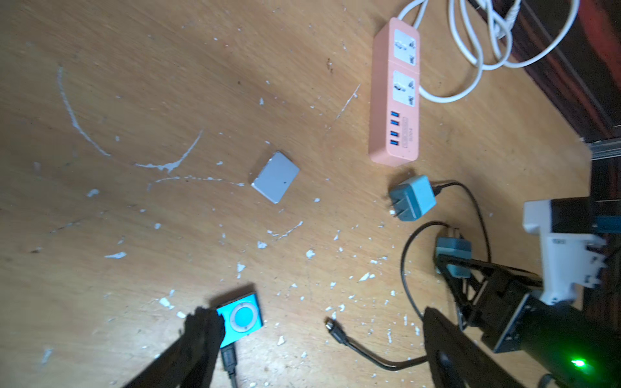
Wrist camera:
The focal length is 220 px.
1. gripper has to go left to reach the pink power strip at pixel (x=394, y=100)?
nope
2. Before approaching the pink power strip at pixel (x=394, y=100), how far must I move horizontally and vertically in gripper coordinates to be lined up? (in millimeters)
85 millimeters to the right / 68 millimeters up
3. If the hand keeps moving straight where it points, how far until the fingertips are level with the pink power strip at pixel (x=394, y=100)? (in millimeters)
201 millimeters
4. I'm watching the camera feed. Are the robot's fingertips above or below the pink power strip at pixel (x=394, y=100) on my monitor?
below
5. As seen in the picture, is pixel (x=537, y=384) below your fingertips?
yep
